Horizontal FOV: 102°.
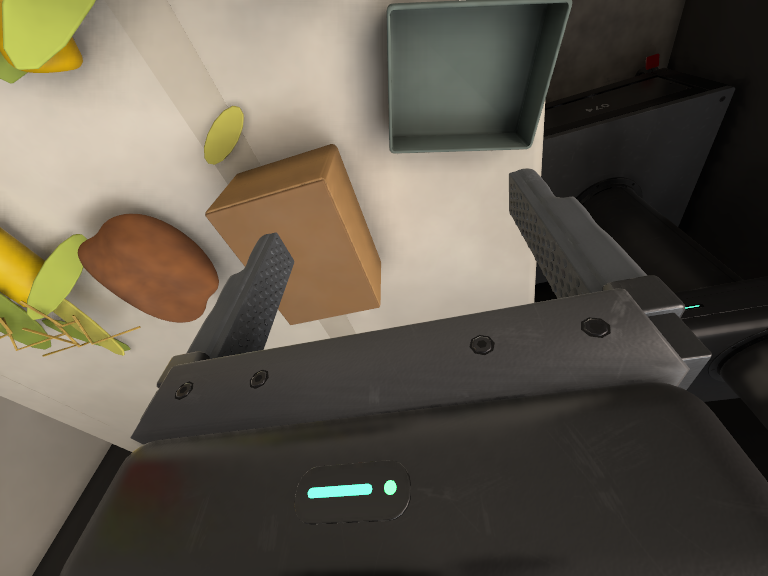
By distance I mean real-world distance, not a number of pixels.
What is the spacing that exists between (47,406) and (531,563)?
3.869 feet

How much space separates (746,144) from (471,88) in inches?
34.68

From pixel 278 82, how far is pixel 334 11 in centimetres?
8.0

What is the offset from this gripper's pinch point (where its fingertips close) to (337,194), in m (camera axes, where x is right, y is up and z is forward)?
(-0.049, 0.061, 0.157)

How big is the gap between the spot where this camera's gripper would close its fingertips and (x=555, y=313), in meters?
0.101

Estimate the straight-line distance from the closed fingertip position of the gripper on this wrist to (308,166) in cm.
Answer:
19.9

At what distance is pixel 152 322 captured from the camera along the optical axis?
0.559 meters

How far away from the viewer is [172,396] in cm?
7.6

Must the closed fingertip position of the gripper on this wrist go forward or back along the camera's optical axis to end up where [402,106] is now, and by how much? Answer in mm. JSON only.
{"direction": "forward", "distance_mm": 167}

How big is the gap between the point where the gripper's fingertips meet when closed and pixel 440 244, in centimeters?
30.0

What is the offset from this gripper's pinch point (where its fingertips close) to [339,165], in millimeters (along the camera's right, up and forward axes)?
(-51, 101, 188)

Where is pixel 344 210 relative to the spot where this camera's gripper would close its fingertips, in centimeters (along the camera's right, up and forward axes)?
(-4.4, 4.8, 17.0)

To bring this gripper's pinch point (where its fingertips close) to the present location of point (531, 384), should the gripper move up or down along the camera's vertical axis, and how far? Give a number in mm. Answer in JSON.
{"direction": "down", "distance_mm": 49}

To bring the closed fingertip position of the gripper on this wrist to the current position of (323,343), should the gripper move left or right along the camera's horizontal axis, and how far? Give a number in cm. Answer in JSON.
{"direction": "left", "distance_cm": 1.7}

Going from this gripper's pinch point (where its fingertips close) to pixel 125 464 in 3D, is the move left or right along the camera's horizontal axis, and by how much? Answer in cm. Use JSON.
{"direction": "left", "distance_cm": 5.6}

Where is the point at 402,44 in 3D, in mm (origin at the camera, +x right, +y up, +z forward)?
(17, 222, 284)

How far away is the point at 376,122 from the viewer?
13.05 inches

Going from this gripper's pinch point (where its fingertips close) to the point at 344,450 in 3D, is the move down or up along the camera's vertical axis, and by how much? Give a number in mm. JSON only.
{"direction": "down", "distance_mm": 60}

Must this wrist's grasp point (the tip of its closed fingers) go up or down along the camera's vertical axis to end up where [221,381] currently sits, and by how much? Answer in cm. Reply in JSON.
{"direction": "down", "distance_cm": 5.5}

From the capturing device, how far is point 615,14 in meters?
0.826
